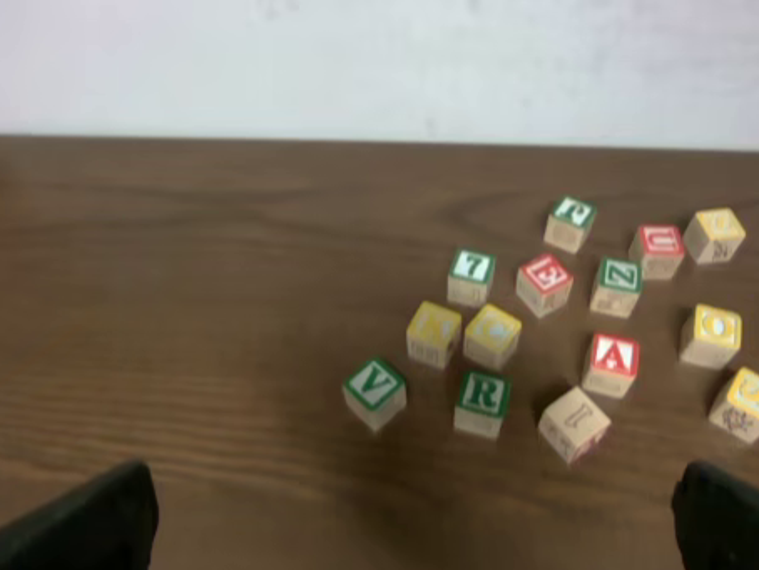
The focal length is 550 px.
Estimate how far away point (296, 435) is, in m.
0.362
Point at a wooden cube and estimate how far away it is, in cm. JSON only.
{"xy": [746, 410], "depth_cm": 33.0}
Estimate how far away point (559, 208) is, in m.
0.438
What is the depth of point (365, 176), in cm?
51.2
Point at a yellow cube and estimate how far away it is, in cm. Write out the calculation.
Position in the image: (494, 331)
Opposite edges: (478, 361), (505, 313)
Span in the image = √((505 − 478)² + (361 − 313)²) = 55 px
Physical span ≈ 3.8 cm
Depth = focal length × physical span / span in the image = 550 × 3.8 / 55 = 38.0 cm
